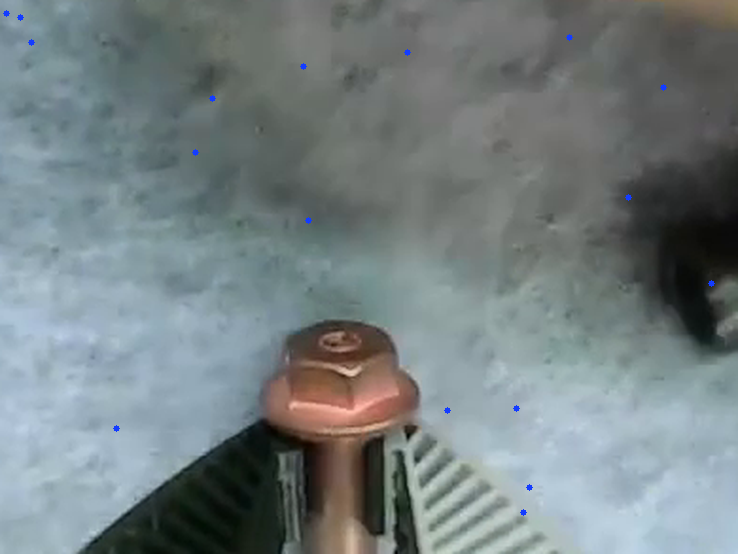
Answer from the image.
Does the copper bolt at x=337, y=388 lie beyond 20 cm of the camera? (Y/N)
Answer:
N
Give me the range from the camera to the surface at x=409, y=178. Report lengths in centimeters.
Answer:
11.1 cm
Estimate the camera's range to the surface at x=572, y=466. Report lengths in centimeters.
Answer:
12.4 cm
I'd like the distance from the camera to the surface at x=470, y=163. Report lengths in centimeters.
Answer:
11.1 cm
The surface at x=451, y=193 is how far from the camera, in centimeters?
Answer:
11.2 cm
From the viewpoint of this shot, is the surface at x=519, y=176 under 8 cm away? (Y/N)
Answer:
N
